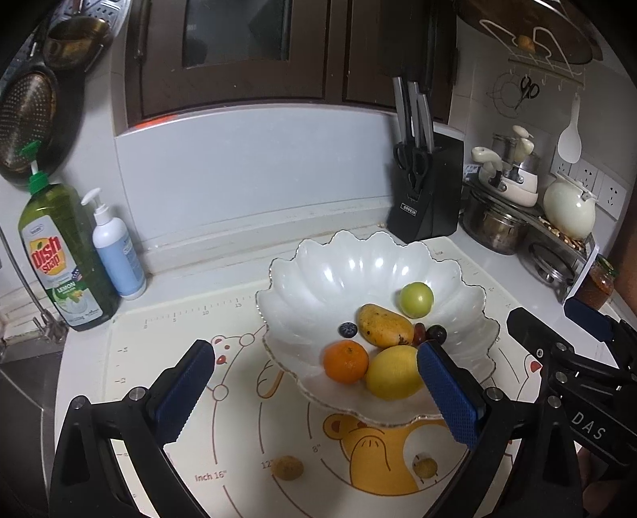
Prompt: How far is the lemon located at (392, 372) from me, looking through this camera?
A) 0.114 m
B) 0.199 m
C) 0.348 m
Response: B

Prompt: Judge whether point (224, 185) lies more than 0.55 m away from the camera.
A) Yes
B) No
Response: B

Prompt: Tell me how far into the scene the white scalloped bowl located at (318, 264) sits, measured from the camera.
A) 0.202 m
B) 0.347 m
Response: B

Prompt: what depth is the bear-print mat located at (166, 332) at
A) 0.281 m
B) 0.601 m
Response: A

